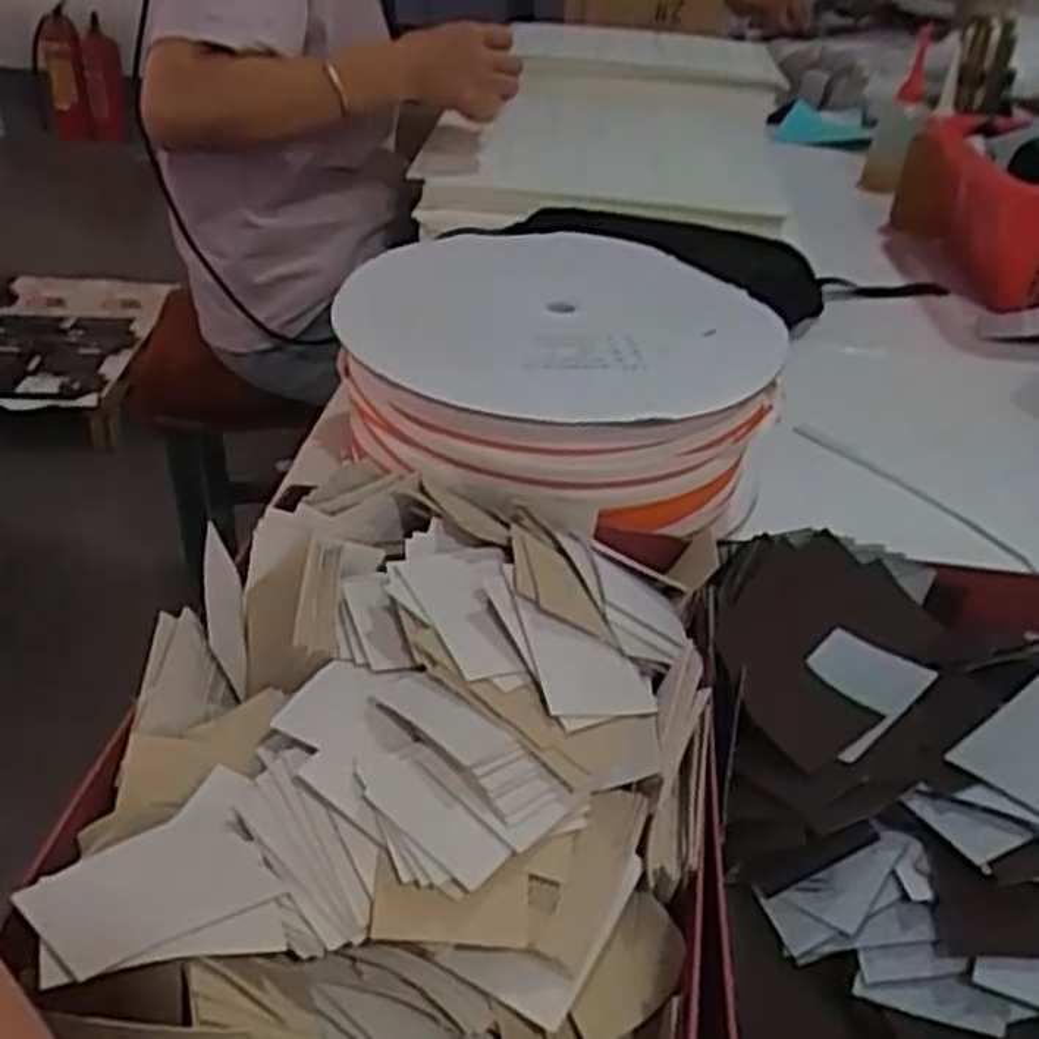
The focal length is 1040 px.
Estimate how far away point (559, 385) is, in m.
0.588
